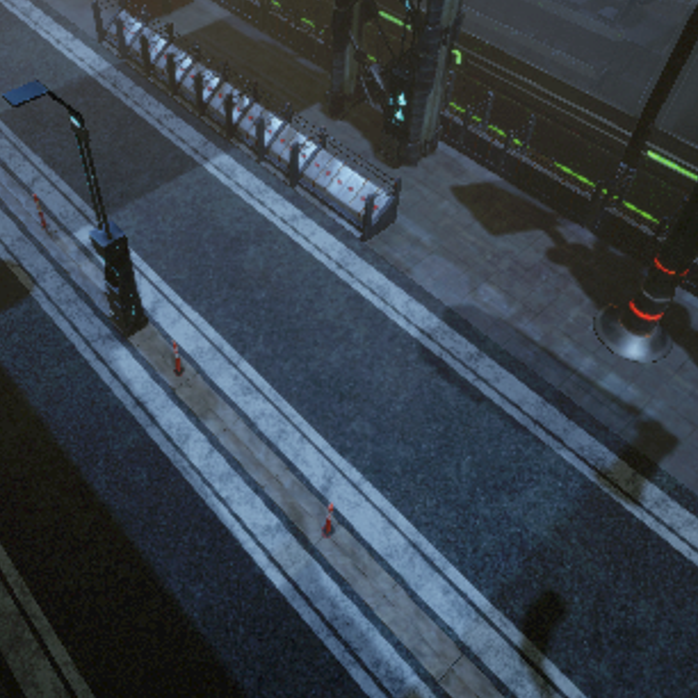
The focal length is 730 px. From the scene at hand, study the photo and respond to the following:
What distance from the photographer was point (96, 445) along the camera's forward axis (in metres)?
12.5

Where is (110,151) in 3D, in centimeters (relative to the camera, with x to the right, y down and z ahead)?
(-588, -485, 1697)

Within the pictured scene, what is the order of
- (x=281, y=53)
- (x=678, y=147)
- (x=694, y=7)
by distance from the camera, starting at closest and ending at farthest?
(x=694, y=7), (x=678, y=147), (x=281, y=53)

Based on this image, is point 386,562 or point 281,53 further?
point 281,53

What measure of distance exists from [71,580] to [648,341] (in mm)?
10960

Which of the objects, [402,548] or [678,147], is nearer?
[402,548]

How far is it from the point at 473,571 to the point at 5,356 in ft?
29.6

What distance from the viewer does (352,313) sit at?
14592 mm

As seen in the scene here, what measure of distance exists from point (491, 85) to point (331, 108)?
398 centimetres

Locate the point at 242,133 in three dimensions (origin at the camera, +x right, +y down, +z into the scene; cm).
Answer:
(-266, -536, 1737)

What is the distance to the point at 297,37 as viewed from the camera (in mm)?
19634

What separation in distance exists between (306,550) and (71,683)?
12.3ft

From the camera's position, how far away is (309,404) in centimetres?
1331

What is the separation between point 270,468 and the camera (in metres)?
12.5

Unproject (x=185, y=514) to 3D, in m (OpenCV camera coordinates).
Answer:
(-2.67, 2.59, 11.95)

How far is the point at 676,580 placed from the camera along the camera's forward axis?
12078 mm

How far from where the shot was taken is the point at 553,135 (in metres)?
17.5

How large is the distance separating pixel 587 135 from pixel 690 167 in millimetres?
2332

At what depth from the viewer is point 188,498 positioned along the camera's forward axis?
12.1m

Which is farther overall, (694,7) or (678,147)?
(678,147)

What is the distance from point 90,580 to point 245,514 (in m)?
2.52

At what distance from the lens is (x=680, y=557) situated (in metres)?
12.3

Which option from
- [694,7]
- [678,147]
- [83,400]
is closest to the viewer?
[83,400]
